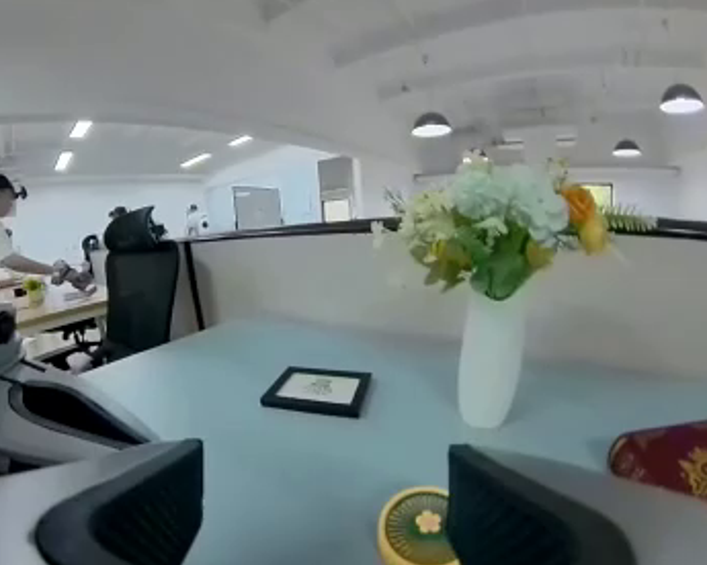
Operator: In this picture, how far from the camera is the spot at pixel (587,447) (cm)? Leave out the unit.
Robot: 30.3
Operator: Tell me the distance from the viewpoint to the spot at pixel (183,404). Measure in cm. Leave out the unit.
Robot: 42.7
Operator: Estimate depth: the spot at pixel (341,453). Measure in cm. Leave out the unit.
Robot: 33.5
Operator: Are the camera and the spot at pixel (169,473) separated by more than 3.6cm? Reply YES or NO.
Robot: YES.
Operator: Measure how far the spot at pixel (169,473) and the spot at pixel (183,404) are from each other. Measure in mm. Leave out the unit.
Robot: 454
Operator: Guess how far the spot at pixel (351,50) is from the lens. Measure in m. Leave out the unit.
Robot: 3.759
